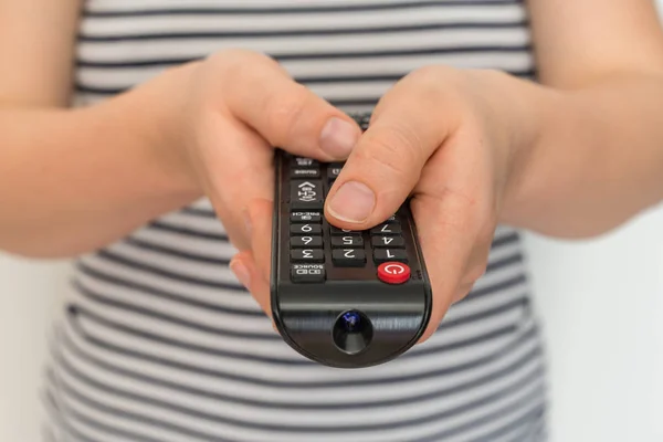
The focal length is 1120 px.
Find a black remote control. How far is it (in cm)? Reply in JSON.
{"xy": [341, 274], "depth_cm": 34.5}
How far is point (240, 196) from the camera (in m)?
0.39
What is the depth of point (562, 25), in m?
0.51
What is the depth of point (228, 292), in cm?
51.3
